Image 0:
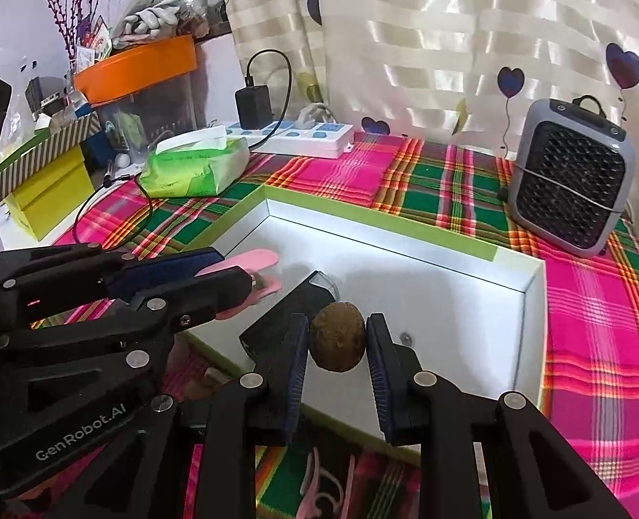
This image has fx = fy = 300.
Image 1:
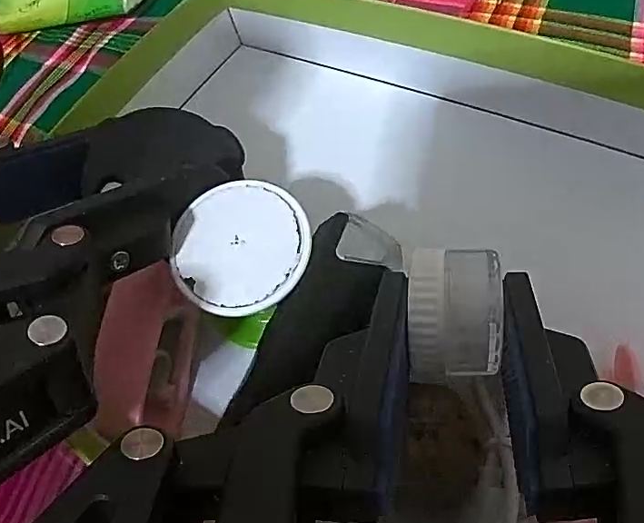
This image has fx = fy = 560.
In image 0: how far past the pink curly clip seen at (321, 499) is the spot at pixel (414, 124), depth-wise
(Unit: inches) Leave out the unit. 11.8
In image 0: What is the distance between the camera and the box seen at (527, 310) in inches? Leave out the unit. 6.8
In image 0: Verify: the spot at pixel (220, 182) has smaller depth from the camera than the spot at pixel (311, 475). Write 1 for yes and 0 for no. 0
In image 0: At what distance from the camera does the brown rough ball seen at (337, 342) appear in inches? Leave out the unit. 4.4
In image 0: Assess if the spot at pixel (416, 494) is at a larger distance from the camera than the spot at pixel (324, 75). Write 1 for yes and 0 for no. 0
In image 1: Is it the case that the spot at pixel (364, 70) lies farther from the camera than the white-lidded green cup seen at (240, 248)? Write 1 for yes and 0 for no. 1
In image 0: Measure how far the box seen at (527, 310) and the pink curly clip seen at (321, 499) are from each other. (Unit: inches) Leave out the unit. 7.0
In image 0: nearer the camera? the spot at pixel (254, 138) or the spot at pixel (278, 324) spot at pixel (278, 324)
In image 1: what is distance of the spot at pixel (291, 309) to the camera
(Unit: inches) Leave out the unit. 4.8
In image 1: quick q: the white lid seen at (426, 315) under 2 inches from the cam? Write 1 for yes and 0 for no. 0
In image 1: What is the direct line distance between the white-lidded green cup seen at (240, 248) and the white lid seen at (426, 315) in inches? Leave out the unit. 1.8
